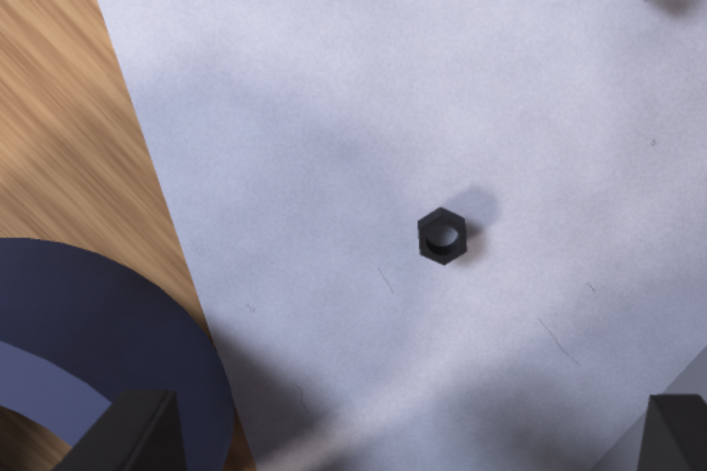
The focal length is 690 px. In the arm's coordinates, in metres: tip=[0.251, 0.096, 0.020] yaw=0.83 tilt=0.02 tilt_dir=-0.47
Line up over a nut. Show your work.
Nut: pixel (449, 249)
Going straight down, the gripper lands at: (414, 269)
Offset right in the picture ≈ 0.009 m
Offset up in the picture ≈ 0.008 m
Picture right, in the arm's axes = (cos(yaw), sin(yaw)) = (cos(0.83), sin(0.83)) = (0.675, 0.738)
Picture up, in the arm's axes = (-sin(yaw), cos(yaw)) = (-0.738, 0.675)
Move = offset right × picture right + offset up × picture up = 0.009 × (0.675, 0.738) + 0.008 × (-0.738, 0.675) = (0.000, 0.012) m
Goal = tip + move = (0.251, 0.096) + (0.000, 0.012) = (0.251, 0.108) m
Distance to move = √(0.000² + 0.012²) = 0.012 m
Lined up before moving (within 0.02 m)? 0.012 < 0.02, so yes
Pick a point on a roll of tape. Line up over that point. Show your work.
Roll of tape: pixel (85, 352)
Going straight down, the gripper lands at: (414, 269)
Offset right in the picture ≈ -0.077 m
Offset up in the picture ≈ -0.004 m
Picture right, in the arm's axes = (cos(yaw), sin(yaw)) = (cos(0.83), sin(0.83)) = (0.675, 0.738)
Picture up, in the arm's axes = (-sin(yaw), cos(yaw)) = (-0.738, 0.675)
Move = offset right × picture right + offset up × picture up = -0.077 × (0.675, 0.738) + (-0.004) × (-0.738, 0.675) = (-0.049, -0.060) m
Goal = tip + move = (0.251, 0.096) + (-0.049, -0.060) = (0.202, 0.036) m
Distance to move = √((-0.049)² + (-0.060)²) = 0.077 m
Lined up before moving (within 0.02 m)? 0.077 ≥ 0.02, so no
